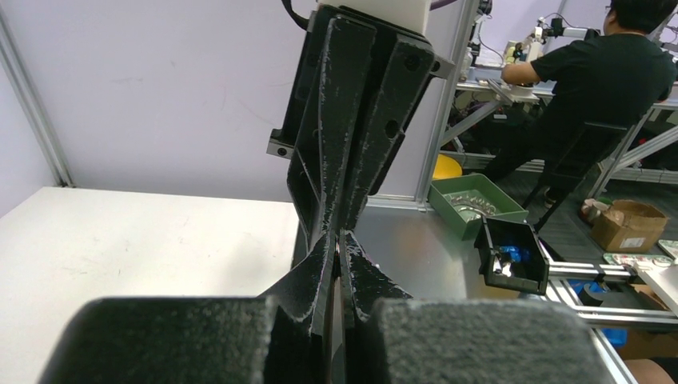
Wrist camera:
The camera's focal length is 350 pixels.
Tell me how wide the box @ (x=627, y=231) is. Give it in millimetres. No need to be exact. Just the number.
398
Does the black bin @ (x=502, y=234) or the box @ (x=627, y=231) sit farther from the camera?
box
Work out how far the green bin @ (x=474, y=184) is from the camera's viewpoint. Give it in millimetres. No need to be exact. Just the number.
1060
